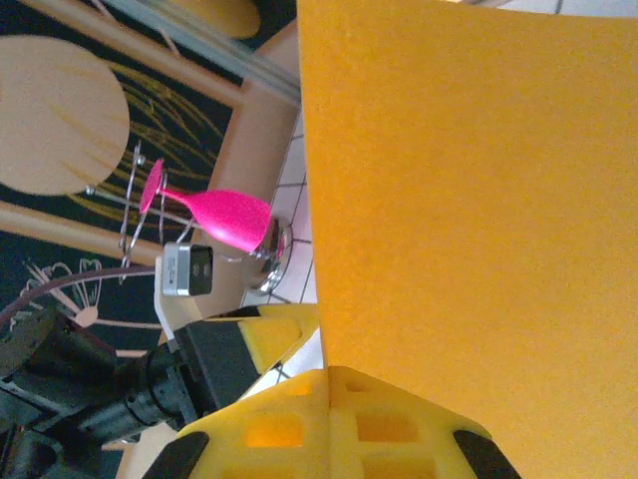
In camera coordinates, the surface at 206,320 has a depth of 24 cm.
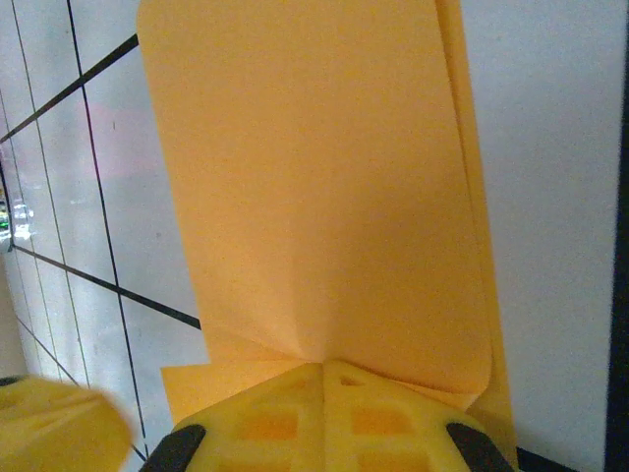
In camera coordinates, the surface at 424,188 has a depth of 7 cm.
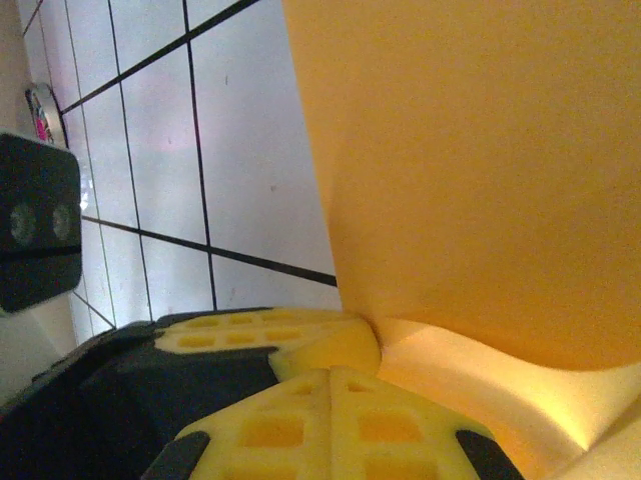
In camera coordinates, the surface at 47,257 has a depth of 11 cm.
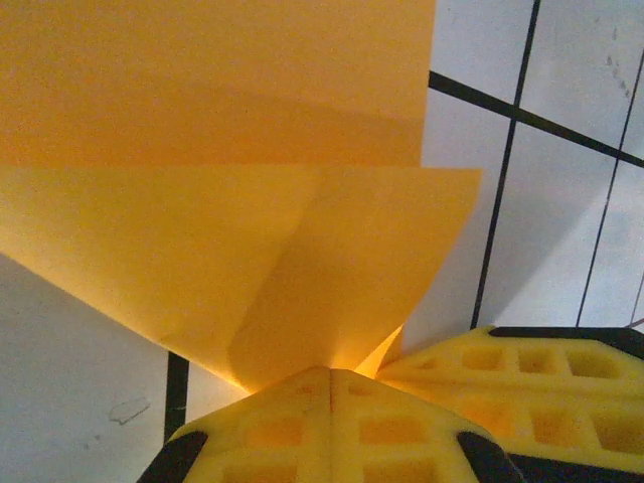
In camera coordinates, the surface at 434,381 has a depth of 10 cm.
